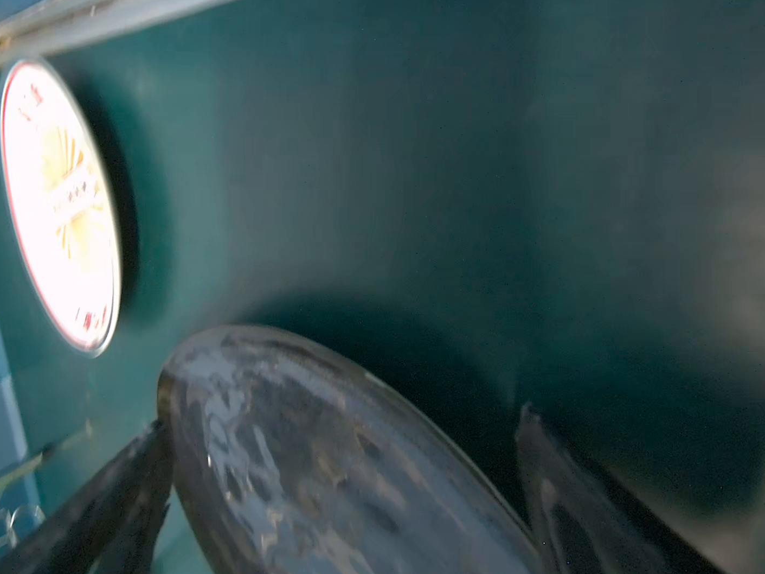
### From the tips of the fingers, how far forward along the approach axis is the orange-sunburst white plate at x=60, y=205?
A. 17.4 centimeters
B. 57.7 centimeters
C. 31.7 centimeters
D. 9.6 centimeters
A

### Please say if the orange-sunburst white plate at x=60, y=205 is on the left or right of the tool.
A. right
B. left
B

